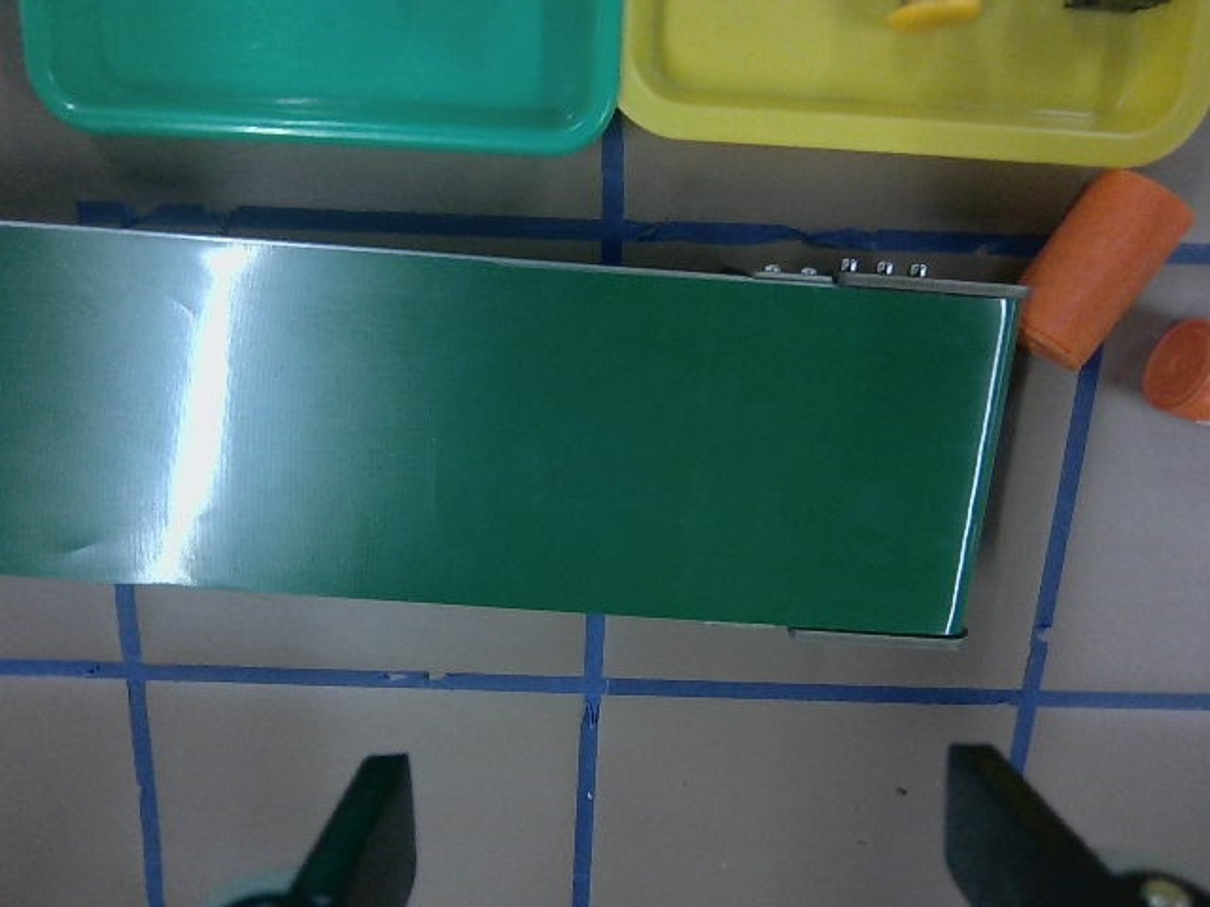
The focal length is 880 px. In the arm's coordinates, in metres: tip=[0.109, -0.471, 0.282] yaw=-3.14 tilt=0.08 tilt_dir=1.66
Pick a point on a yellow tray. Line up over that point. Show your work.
Yellow tray: at (1048, 84)
Going straight down, the gripper lands at: (633, 493)
Gap right in the picture ≈ 0.191 m
Gap up in the picture ≈ 0.173 m
Picture right, in the arm's axes = (cos(yaw), sin(yaw)) = (cos(-3.14), sin(-3.14)) = (-1.000, -0.002)
Picture up, in the arm's axes = (-sin(yaw), cos(yaw)) = (0.002, -1.000)
Move = gap right × picture right + gap up × picture up = 0.191 × (-1.000, -0.002) + 0.173 × (0.002, -1.000) = (-0.191, -0.173) m
Target = tip + move = (0.109, -0.471) + (-0.191, -0.173) = (-0.082, -0.644) m
Distance to move = √((-0.191)² + (-0.173)²) = 0.258 m
Lined up already (within 0.02 m)? 0.258 ≥ 0.02, so no
